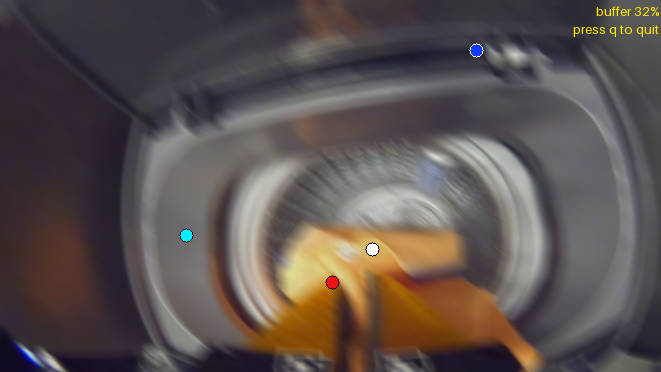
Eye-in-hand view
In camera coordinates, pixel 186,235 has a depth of 20.7 centimeters.
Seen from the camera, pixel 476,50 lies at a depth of 14.7 centimeters.
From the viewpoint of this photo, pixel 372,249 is 15.0 centimeters away.
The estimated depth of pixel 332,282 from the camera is 13.3 centimeters.
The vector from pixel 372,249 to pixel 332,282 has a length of 3.1 centimeters.
